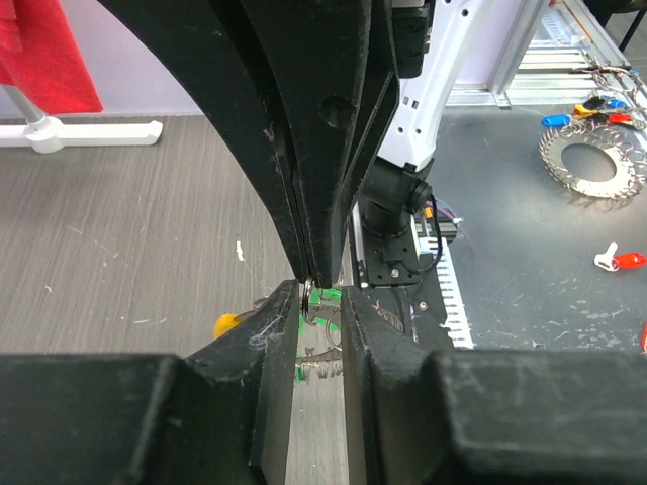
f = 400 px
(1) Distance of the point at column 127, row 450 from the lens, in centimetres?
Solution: I'd say 3 cm.
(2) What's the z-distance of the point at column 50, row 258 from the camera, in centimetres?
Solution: Somewhere near 53 cm.
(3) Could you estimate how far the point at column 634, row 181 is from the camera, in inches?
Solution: 24 in, roughly.
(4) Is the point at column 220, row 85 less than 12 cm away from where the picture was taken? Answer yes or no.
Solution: Yes.
